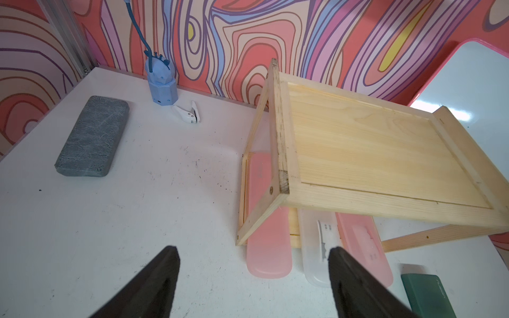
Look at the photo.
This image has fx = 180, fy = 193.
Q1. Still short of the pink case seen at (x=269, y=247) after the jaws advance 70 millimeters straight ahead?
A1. Yes

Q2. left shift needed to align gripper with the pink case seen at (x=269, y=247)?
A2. No

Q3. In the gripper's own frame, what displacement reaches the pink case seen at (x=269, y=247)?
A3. 23 millimeters to the right, 174 millimeters down, 138 millimeters forward

